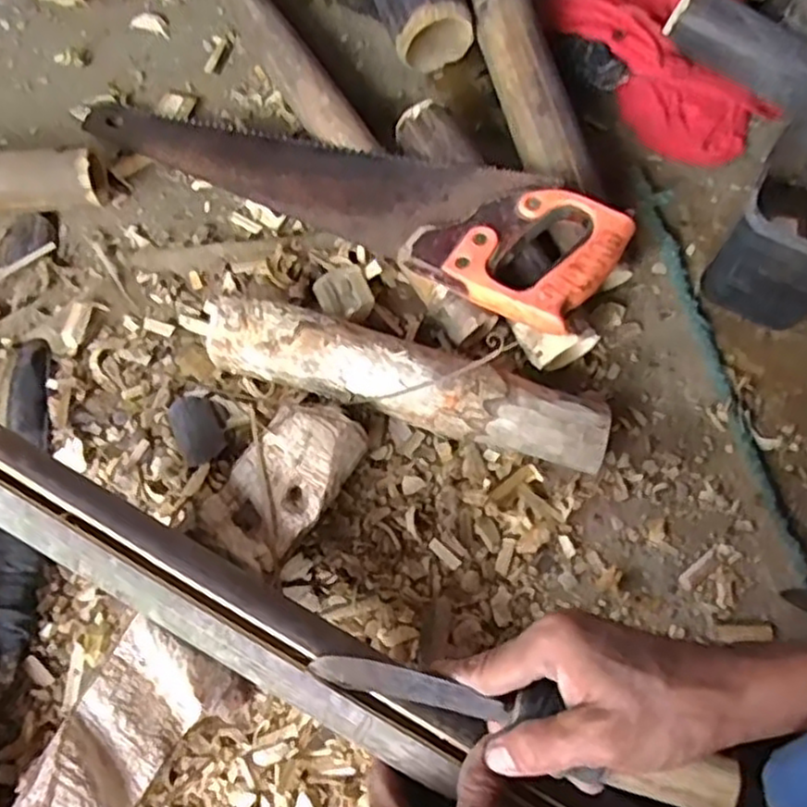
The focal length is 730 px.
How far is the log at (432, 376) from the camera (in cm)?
58.1
